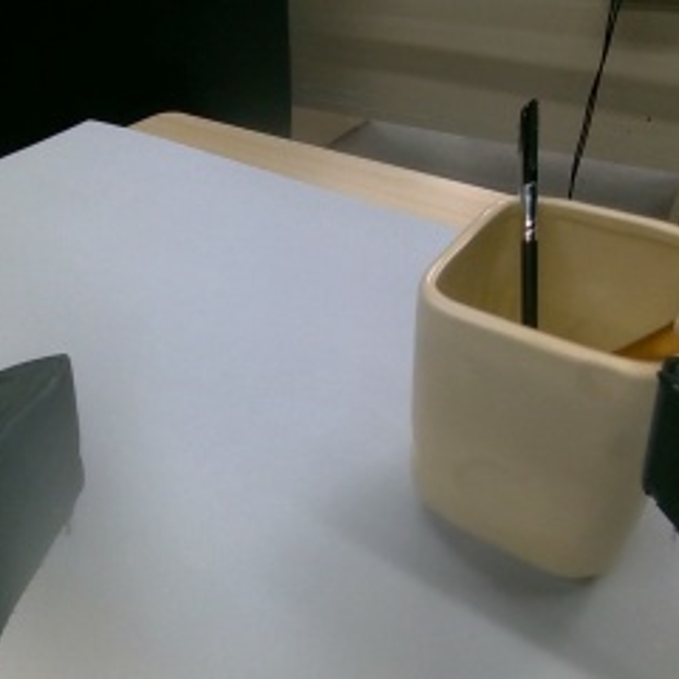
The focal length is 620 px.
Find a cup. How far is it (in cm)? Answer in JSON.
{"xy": [530, 403], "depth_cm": 18.1}
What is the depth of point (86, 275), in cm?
42.2
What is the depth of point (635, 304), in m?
0.23
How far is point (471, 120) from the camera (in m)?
1.55
